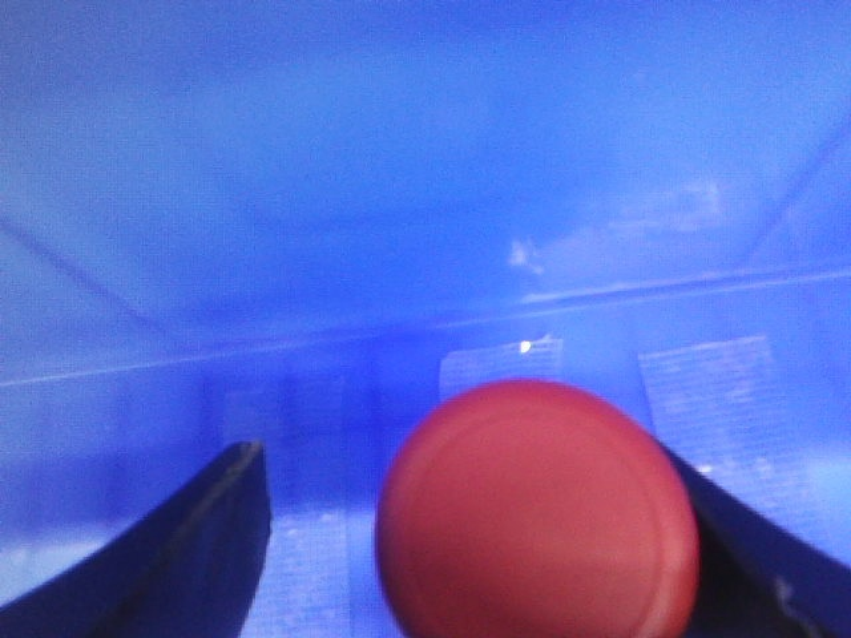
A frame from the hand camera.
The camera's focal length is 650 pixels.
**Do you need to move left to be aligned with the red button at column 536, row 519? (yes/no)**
No

